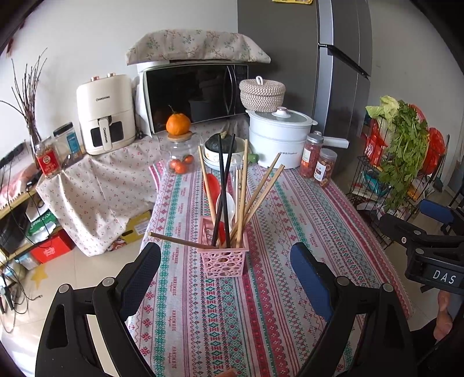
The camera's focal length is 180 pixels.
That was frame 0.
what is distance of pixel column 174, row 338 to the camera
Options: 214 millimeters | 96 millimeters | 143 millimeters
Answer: 214 millimeters
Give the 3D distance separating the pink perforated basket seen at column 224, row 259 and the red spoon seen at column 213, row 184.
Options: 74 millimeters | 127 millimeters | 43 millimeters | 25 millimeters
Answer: 127 millimeters
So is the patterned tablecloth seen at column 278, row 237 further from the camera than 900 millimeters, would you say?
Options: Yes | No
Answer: No
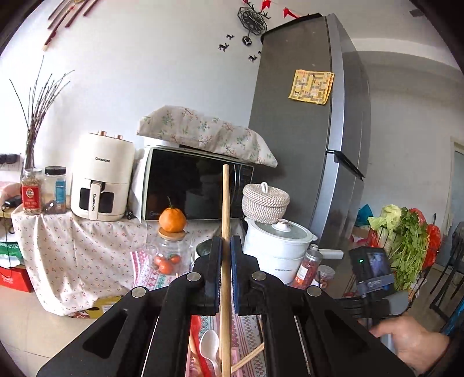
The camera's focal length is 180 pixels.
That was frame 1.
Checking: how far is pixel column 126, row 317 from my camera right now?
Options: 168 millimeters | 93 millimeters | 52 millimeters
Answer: 52 millimeters
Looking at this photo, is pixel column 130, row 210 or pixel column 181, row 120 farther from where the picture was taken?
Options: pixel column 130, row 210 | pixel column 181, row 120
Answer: pixel column 130, row 210
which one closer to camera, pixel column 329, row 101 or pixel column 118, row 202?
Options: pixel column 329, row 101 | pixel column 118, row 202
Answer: pixel column 118, row 202
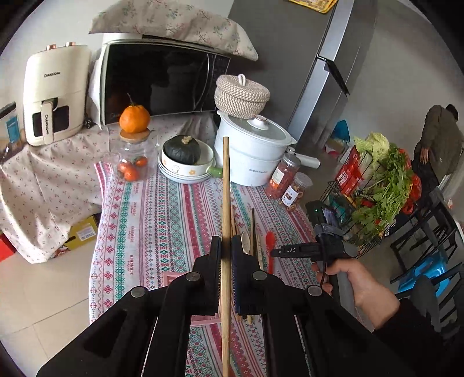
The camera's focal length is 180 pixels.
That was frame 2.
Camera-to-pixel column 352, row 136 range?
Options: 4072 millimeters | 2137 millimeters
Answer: 2137 millimeters
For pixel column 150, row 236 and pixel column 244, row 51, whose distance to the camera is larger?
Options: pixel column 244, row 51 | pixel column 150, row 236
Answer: pixel column 244, row 51
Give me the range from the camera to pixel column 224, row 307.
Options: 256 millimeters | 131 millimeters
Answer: 131 millimeters
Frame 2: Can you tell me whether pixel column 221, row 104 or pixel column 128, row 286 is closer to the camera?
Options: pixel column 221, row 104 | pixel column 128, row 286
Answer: pixel column 128, row 286
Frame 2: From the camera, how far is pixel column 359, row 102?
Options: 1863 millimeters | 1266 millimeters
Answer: 1863 millimeters
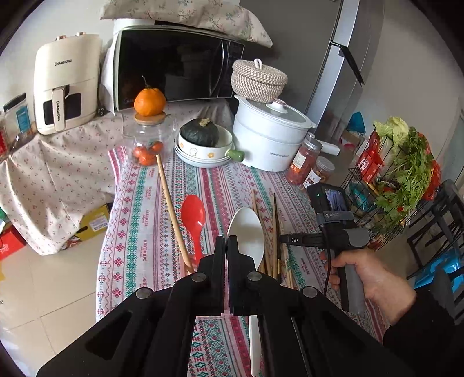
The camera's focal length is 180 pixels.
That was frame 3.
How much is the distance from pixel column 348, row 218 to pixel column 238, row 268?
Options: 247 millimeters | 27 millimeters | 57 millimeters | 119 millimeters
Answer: 247 millimeters
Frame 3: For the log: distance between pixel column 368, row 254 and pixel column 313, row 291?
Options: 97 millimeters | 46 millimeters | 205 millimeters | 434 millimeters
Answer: 205 millimeters
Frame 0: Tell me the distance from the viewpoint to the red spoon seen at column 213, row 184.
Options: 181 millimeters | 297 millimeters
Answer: 297 millimeters
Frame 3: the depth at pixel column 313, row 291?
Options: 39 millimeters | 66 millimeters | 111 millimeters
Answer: 66 millimeters
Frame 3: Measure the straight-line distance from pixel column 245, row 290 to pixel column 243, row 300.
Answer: 6 millimeters.
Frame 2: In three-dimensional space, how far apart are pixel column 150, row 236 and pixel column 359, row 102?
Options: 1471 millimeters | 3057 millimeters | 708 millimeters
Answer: 3057 millimeters
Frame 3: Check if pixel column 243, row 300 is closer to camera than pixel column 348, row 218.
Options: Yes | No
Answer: Yes
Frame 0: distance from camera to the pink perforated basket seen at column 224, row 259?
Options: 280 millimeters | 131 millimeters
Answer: 280 millimeters
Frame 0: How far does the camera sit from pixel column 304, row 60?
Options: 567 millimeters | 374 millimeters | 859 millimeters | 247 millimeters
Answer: 567 millimeters
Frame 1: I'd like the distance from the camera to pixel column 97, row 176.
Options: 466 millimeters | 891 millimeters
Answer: 466 millimeters
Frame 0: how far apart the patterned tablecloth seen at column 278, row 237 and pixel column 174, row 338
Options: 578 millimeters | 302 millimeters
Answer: 302 millimeters
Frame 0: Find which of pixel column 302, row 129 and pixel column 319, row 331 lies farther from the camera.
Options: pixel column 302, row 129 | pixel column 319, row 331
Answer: pixel column 302, row 129
